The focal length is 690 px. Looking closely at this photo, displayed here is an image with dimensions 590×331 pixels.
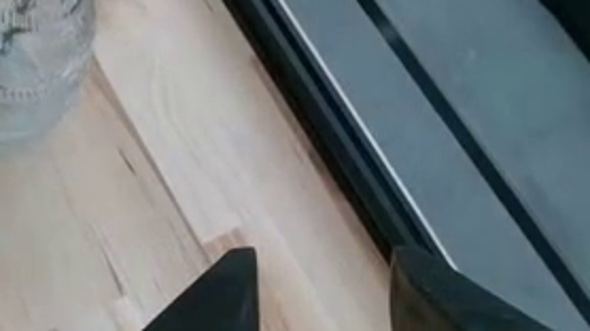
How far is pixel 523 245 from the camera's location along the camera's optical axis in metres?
1.83

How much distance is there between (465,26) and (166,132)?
2043mm

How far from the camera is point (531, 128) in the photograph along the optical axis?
2.13 metres

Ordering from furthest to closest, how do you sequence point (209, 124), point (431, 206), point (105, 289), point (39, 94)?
1. point (431, 206)
2. point (209, 124)
3. point (105, 289)
4. point (39, 94)

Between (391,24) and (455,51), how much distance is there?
0.23 m

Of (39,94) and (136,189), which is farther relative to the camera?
(136,189)

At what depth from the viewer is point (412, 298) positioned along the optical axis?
0.300ft

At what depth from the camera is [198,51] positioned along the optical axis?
375 mm

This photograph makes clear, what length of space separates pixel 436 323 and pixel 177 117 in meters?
0.28

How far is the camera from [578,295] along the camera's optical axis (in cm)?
184.7

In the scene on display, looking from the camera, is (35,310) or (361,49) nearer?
(35,310)

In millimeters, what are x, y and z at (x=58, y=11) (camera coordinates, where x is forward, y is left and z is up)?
(234, 83, 54)

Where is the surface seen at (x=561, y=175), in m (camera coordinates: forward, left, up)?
(2.089, -0.793, -0.029)

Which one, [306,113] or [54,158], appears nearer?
[54,158]

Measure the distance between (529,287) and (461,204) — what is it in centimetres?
26.7

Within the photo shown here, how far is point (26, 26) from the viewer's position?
0.755 ft

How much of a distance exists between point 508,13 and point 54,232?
7.708ft

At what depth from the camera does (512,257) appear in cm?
179.0

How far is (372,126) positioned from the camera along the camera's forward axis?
69.92 inches

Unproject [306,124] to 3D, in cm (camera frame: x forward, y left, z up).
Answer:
(38.7, -0.6, 2.3)

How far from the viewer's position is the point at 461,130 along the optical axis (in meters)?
1.95

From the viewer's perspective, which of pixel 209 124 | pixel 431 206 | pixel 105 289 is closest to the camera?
pixel 105 289

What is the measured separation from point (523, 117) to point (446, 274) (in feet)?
7.07
